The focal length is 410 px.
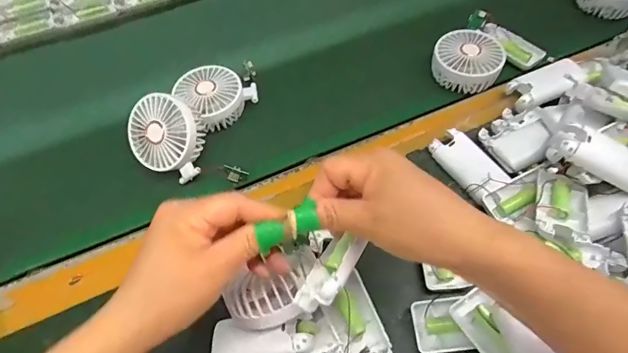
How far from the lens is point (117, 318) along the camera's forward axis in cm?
24.3

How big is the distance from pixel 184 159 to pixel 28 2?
441 millimetres

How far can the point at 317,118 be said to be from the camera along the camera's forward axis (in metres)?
0.56

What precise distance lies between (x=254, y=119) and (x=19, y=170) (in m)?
0.32

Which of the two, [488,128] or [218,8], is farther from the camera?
[218,8]

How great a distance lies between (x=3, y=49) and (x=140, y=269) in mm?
576

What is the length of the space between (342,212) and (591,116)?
0.32 m

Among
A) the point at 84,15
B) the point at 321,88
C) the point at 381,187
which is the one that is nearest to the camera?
the point at 381,187

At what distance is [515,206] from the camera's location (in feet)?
1.36

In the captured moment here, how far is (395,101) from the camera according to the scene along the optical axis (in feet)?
1.80

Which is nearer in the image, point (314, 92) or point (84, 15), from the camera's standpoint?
point (314, 92)

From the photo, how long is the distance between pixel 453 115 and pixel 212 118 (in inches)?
11.69

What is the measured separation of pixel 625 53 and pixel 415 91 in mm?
270

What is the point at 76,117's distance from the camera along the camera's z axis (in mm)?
577

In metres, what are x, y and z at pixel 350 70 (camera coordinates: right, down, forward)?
(0.050, -0.144, 0.559)

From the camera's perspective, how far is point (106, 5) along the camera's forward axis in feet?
2.12

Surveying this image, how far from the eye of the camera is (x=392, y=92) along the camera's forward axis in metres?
0.55

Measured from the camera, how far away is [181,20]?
667mm

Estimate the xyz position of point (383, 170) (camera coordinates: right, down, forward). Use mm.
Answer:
(44, -4, 264)

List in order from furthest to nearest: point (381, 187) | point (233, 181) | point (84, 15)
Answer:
point (84, 15) → point (233, 181) → point (381, 187)

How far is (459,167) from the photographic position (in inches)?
17.51

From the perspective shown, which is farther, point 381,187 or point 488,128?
point 488,128

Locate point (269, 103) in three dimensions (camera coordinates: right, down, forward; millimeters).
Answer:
(-61, -100, 567)
